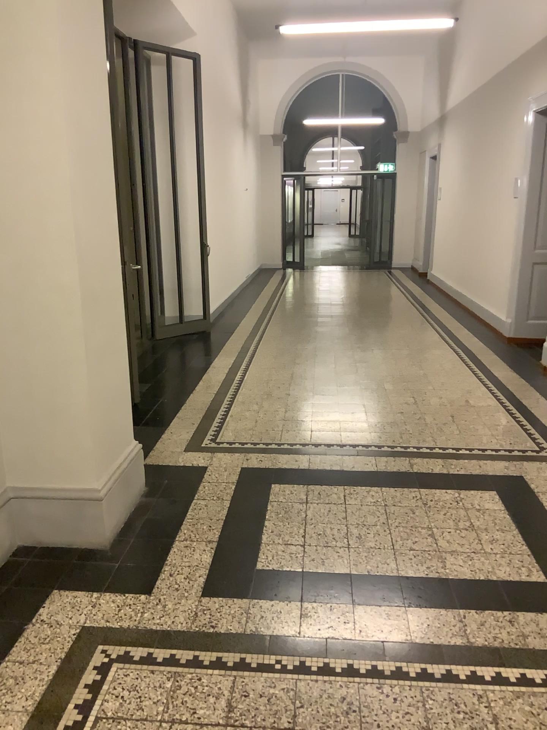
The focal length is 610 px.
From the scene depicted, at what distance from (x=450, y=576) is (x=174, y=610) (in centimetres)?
114

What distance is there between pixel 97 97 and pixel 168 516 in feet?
6.51

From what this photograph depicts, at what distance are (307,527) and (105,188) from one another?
6.07 feet

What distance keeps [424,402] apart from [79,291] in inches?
116

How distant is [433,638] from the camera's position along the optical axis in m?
2.16

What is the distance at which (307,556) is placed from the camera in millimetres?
2678

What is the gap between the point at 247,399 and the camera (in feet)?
15.5

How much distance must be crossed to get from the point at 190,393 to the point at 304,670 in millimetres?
3024

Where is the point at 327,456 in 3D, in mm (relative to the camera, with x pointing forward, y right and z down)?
(3730, 341, 611)

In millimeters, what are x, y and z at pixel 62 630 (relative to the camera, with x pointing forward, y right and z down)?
(2205, -764, 994)

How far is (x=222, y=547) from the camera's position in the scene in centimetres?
275

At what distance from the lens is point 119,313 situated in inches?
116

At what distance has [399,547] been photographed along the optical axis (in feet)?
8.97

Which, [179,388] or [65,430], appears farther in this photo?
[179,388]

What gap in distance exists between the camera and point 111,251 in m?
2.83

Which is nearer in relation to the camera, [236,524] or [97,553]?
[97,553]

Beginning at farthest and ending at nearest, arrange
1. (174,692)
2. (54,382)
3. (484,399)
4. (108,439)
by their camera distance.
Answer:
(484,399)
(108,439)
(54,382)
(174,692)

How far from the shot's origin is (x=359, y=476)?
3463 mm

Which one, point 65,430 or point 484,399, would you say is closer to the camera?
point 65,430

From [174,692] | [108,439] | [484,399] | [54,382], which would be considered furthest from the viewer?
[484,399]

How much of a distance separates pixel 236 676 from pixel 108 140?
232cm

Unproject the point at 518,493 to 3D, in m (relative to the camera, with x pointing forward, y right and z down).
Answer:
(3.20, 1.30, 0.72)

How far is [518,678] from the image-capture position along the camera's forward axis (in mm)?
1967
